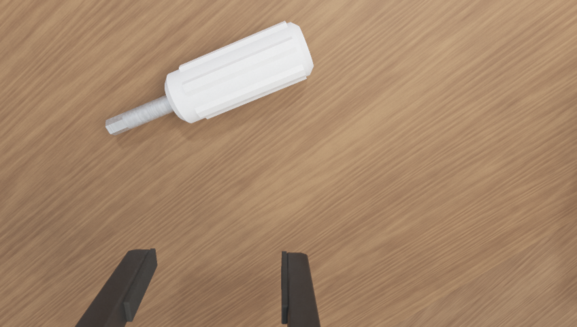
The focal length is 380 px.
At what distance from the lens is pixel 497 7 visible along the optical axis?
0.189m

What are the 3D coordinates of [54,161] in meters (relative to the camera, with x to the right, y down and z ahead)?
(-0.129, -0.001, 0.208)

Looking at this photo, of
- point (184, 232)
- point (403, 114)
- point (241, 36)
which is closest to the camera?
point (241, 36)

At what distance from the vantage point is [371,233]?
24.0 centimetres

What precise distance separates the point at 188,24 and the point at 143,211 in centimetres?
11.0

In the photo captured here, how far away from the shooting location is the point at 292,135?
0.690 ft

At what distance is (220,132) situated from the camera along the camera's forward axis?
0.207 meters

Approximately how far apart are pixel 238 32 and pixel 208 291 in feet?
0.542

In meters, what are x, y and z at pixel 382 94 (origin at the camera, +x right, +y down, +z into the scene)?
(0.051, -0.037, 0.204)

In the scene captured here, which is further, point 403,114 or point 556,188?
point 556,188

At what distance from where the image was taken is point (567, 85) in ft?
0.683

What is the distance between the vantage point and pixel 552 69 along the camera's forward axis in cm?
20.4

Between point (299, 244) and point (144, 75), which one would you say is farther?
point (299, 244)

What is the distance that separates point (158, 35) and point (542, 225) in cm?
25.9

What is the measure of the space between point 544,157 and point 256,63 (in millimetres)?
182

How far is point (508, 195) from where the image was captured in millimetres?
235

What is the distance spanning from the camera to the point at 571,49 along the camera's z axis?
200 millimetres

